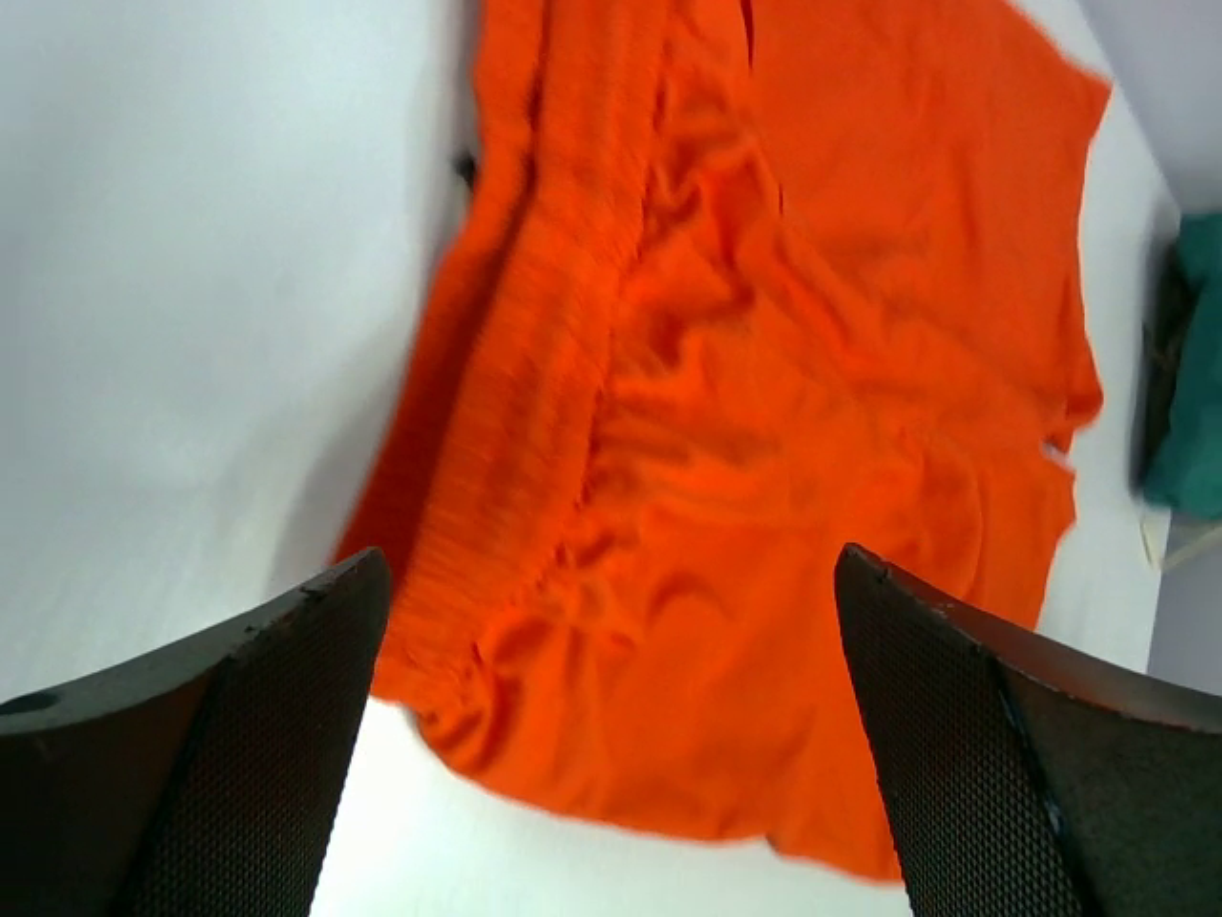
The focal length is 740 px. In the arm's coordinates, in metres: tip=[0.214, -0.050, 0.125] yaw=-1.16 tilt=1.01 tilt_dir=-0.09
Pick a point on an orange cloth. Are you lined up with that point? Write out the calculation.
Orange cloth: at (753, 323)
Going straight down, the gripper lands at: (425, 514)
Error right in the image ≈ 0.143 m
Error up in the image ≈ 0.068 m
Image right, in the arm's axes = (cos(yaw), sin(yaw)) = (cos(-1.16), sin(-1.16)) = (0.399, -0.917)
Image up, in the arm's axes = (-sin(yaw), cos(yaw)) = (0.917, 0.399)
Move = error right × image right + error up × image up = 0.143 × (0.399, -0.917) + 0.068 × (0.917, 0.399) = (0.119, -0.104) m
Goal = tip + move = (0.214, -0.050) + (0.119, -0.104) = (0.333, -0.154) m
Length of the move = √(0.119² + (-0.104)²) = 0.158 m
Lined up (within 0.02 m)? 0.158 ≥ 0.02, so no
